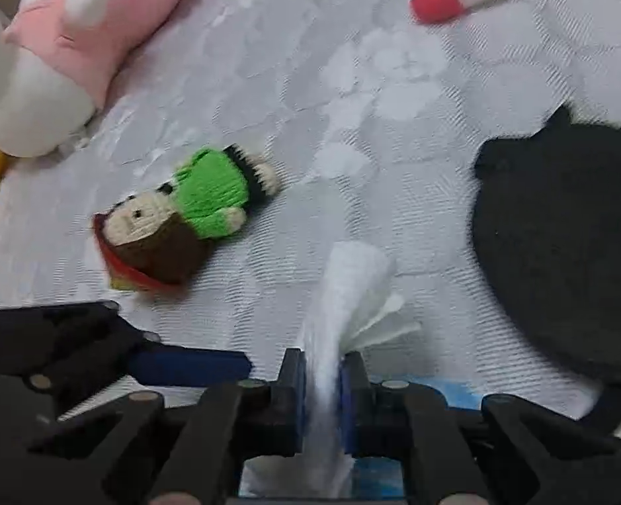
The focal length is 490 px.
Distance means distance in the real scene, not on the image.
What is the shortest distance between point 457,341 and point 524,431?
0.505 ft

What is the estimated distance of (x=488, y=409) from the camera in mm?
83

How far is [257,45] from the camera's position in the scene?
1.513 ft

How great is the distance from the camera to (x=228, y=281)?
12.53 inches

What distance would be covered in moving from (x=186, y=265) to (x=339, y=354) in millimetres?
205

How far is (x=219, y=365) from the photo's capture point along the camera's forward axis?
214 millimetres

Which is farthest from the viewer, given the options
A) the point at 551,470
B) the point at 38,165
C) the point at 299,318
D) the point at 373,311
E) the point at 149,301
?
the point at 38,165

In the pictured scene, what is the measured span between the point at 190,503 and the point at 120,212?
0.930 feet

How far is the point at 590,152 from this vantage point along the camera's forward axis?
20.1cm

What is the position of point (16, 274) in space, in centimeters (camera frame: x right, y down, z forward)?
(-32.8, 2.4, 48.0)

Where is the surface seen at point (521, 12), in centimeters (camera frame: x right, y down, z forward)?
(15.5, -17.7, 31.0)

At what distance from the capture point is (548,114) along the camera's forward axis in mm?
259

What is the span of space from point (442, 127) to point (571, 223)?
121mm

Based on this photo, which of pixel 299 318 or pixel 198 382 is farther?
pixel 299 318

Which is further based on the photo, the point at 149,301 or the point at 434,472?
the point at 149,301

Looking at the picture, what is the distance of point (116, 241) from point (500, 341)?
23.6 centimetres

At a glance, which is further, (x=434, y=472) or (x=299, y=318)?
(x=299, y=318)

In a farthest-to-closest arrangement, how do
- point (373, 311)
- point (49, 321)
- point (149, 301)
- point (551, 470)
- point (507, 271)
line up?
1. point (149, 301)
2. point (507, 271)
3. point (49, 321)
4. point (373, 311)
5. point (551, 470)

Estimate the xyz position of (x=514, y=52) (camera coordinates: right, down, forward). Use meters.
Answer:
(0.138, -0.136, 0.295)

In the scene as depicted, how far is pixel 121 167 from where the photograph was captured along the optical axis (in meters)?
0.465

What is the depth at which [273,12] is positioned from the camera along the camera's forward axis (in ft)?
1.589

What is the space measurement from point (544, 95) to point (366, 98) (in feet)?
0.416

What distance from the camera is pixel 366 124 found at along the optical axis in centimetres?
32.6
